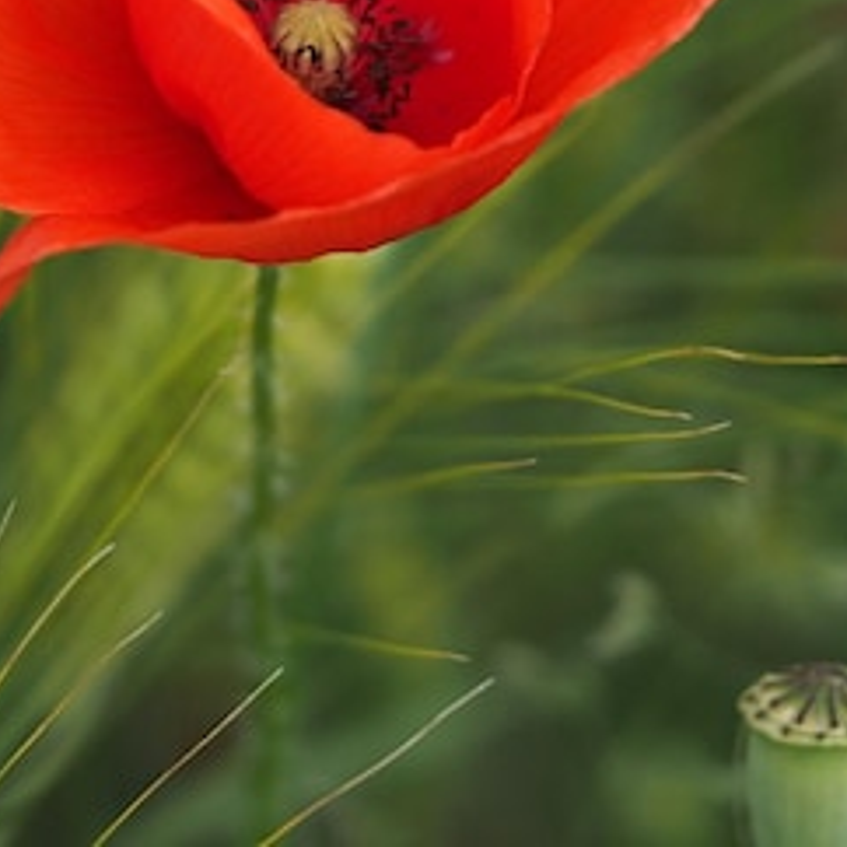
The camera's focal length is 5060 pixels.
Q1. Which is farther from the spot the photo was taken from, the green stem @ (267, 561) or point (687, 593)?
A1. point (687, 593)

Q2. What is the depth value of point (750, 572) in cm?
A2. 46.9 centimeters

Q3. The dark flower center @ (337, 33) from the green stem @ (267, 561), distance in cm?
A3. 4.3 centimeters

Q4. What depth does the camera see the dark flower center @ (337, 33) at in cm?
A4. 36.9 centimeters

